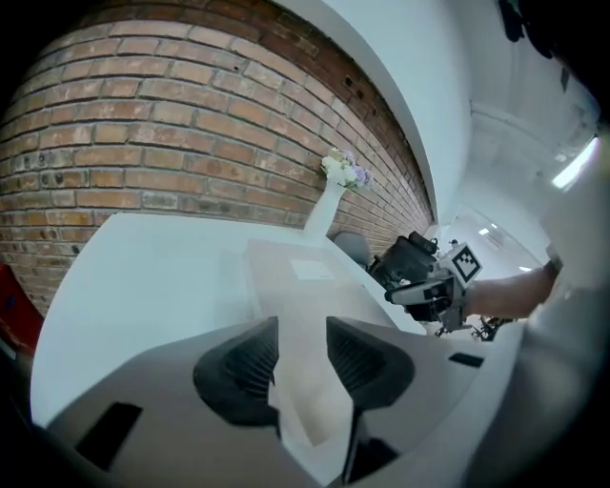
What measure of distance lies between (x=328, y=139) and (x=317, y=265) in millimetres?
473

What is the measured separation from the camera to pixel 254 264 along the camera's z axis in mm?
238

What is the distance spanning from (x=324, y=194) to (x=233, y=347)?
0.54 m

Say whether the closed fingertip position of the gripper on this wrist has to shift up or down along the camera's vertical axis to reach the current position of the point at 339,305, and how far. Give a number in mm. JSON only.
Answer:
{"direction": "down", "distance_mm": 50}

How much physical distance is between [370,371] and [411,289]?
0.24m

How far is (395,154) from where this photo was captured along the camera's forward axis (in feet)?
2.31

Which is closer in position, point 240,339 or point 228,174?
point 240,339

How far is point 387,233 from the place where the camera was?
1.27 metres

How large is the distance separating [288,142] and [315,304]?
474mm

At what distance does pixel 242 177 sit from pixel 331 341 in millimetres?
469

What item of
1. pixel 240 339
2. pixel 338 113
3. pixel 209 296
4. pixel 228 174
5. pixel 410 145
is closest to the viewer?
pixel 240 339

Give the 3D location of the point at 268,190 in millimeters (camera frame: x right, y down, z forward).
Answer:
(-128, -191, 472)

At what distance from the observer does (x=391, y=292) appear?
0.25 m

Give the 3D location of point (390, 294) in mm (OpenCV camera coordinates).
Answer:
(162, 95, 243)

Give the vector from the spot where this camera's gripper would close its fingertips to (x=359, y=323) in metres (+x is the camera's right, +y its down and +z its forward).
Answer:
(0.027, -0.002, -0.026)

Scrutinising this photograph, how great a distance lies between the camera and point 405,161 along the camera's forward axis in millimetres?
797

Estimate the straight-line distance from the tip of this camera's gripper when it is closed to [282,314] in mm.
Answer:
86

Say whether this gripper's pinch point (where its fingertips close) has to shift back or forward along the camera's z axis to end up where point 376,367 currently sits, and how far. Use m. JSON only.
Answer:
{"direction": "back", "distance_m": 0.059}

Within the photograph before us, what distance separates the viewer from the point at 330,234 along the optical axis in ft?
2.61

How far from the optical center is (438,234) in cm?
246.8

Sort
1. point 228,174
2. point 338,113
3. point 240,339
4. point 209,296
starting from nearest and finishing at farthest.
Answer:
point 240,339 → point 209,296 → point 228,174 → point 338,113

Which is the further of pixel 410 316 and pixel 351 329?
pixel 410 316

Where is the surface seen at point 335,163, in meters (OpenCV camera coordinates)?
(0.106, -0.284, 0.455)

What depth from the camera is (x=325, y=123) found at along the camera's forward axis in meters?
0.42

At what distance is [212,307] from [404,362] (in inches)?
10.08

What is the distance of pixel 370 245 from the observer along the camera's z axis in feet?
3.88
